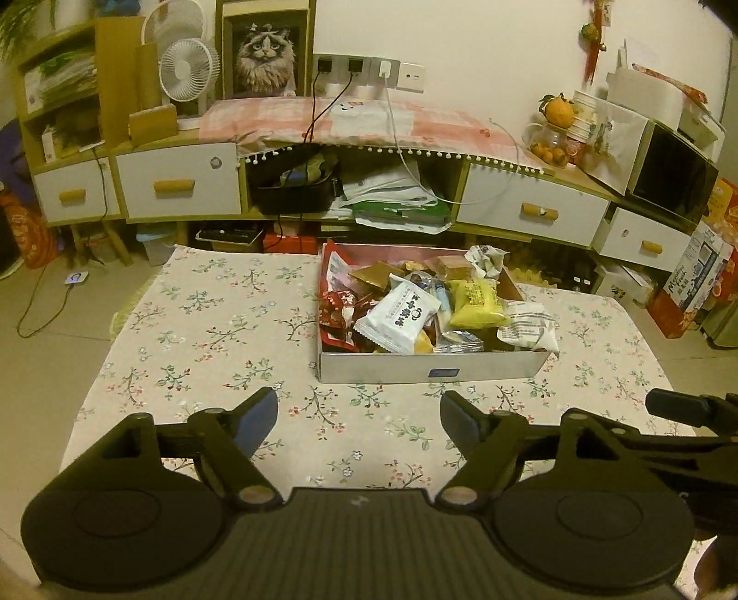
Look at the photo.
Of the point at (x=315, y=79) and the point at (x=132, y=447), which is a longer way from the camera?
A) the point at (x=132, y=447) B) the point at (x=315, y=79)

B

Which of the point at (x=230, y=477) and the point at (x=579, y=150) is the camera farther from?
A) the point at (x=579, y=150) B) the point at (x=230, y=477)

A

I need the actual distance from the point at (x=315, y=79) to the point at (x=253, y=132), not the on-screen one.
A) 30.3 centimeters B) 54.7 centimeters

A

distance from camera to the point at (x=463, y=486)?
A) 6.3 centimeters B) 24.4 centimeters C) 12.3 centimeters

A

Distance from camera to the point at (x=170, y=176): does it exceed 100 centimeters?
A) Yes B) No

B

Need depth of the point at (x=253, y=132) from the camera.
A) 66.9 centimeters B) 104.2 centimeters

A

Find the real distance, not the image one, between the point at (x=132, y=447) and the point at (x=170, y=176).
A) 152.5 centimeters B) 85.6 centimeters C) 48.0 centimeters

B

